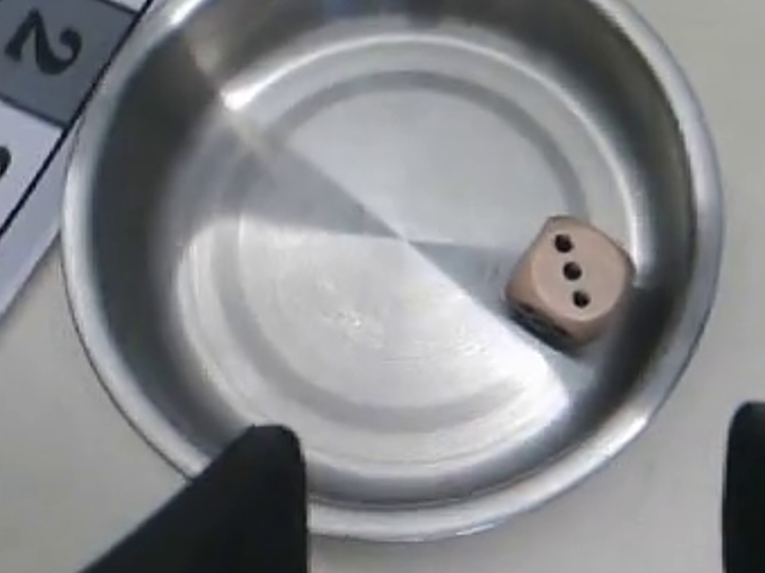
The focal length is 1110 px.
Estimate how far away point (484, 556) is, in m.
0.315
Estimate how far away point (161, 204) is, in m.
0.337
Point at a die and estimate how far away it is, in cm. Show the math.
Location: (569, 287)
Opposite edges: (537, 332), (604, 236)
Apparent size = sqrt((604 - 537)^2 + (332 - 236)^2) = 117 px
True size: about 3.5 cm
Distance = focal length * true size / apparent size = 1110 * 3.5 / 117 = 33.2 cm
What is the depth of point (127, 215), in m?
0.321
